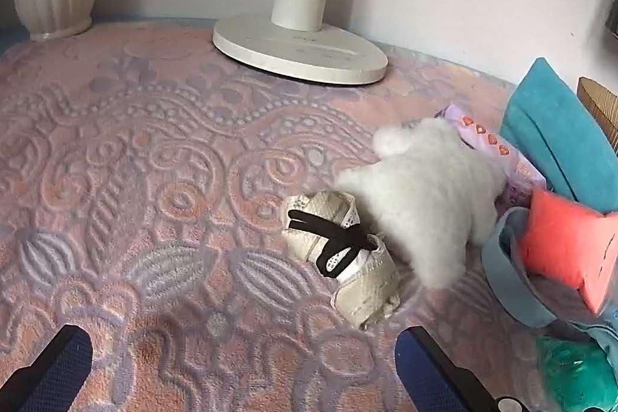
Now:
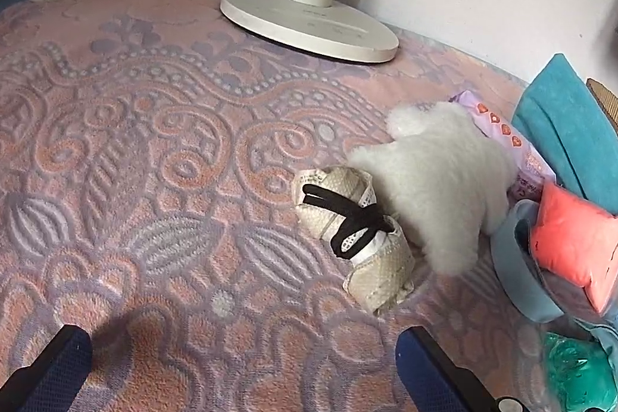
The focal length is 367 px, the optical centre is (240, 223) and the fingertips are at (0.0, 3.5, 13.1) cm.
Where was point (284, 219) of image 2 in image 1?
[274, 244]
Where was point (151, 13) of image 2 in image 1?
[147, 49]
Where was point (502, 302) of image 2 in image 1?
[494, 309]
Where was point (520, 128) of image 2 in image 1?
[508, 137]
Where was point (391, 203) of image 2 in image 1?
[376, 223]
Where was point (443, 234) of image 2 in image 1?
[428, 248]
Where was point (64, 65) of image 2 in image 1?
[66, 105]
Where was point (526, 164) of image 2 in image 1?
[515, 171]
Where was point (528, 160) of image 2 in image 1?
[517, 167]
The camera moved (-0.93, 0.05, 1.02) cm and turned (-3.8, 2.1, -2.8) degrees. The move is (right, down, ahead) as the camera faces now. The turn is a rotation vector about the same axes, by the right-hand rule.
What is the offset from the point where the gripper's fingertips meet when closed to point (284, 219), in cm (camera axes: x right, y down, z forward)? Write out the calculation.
In image 1: (274, 244)
Lens distortion: small
Without the rotation = (274, 244) rotated by (3.8, -2.1, 2.8) degrees = (260, 221)
Disparity in x = 260 − 284 = -24 px
Pixels from centre = 260 − 240 = 20 px
Depth = (focal length × move right − pixels from centre × move ahead) ÷ disparity = (367 × (-0.93) − 20 × 1.02) ÷ (-24) = (-341.31 − 20.4) ÷ (-24) = -361.71 ÷ (-24) = 15.1 cm
Right of the camera = (x − centre x) × depth ÷ focal length = (284 − 240) × 15.1 ÷ 367 = 1.8 cm
Down from the camera = (y − centre y) × depth ÷ focal length = (219 − 223) × 15.1 ÷ 367 = -0.2 cm
From the fingertips = (right, down, depth) − fingertips = (1.8, -0.2, 15.1) − (0.0, 3.5, 13.1) = (1.8, -3.7, 2.0) cm
If I closed now, would that point be between the fingertips? no
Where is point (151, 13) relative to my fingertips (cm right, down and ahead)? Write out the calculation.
In image 1: (147, 49)
Lens distortion: too large to triangulate
Depth ≈ 24.8 cm
Right of the camera ≈ -7.0 cm
Down from the camera ≈ -16.5 cm
From the fingertips = (right, down, depth) − fingertips = (-7.0, -16.5, 24.8) − (0.0, 3.5, 13.1) = (-7.0, -20.0, 11.7) cm
If I closed now, would that point be between the fingertips? no
